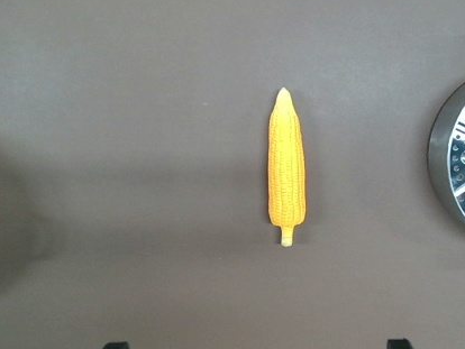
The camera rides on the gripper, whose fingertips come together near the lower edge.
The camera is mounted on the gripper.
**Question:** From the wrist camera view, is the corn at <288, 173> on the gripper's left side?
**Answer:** No

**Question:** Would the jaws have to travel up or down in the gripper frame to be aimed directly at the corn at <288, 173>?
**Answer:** up

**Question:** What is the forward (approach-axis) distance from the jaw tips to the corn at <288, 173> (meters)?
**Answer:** 0.388

